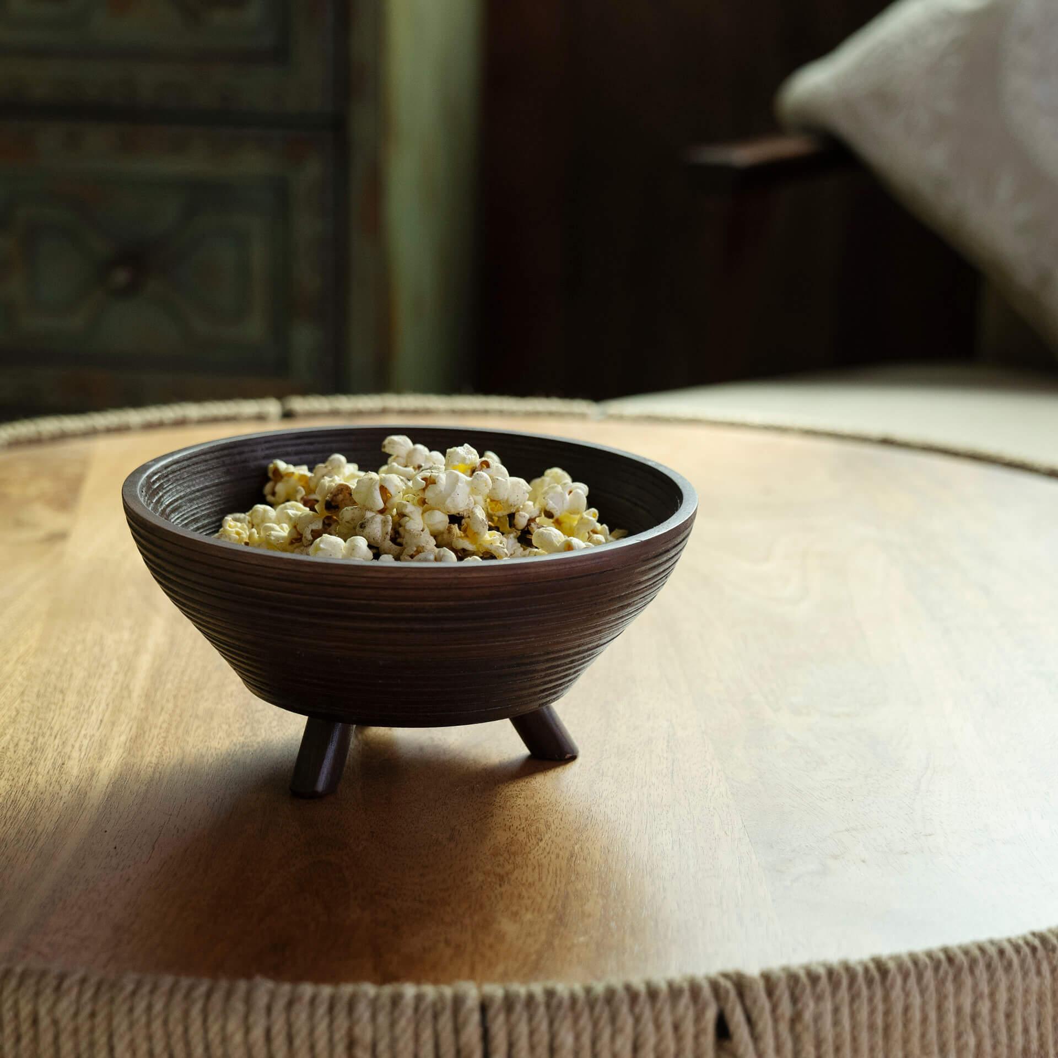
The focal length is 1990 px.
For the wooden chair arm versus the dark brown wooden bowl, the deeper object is the wooden chair arm.
